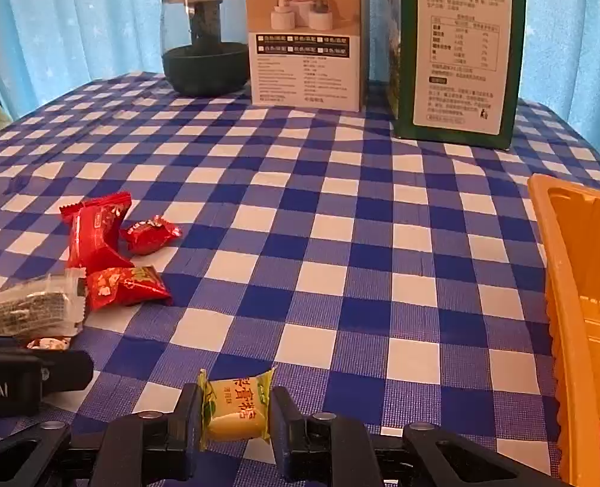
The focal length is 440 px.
the spot at pixel (x=125, y=109) or the spot at pixel (x=517, y=456) nearer to camera
Tell me briefly.
The spot at pixel (x=517, y=456), by the look of it.
What is the depth value of the spot at pixel (x=415, y=363)? Tell me briefly.
About 21.4 cm from the camera.
what's the real distance the spot at pixel (x=275, y=140) to the spot at pixel (x=125, y=109)
Tell me briefly.
About 24.7 cm apart.
How far from the spot at pixel (x=519, y=380) is the spot at pixel (x=517, y=456)? Tell me briefly.
Somewhere around 4.5 cm.
